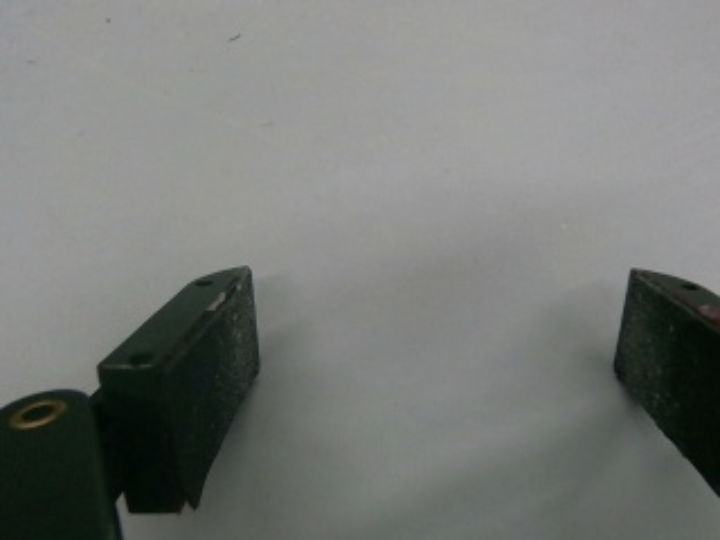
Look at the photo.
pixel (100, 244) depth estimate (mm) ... 128
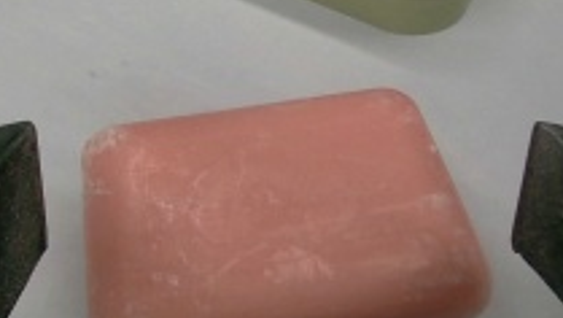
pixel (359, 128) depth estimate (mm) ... 127
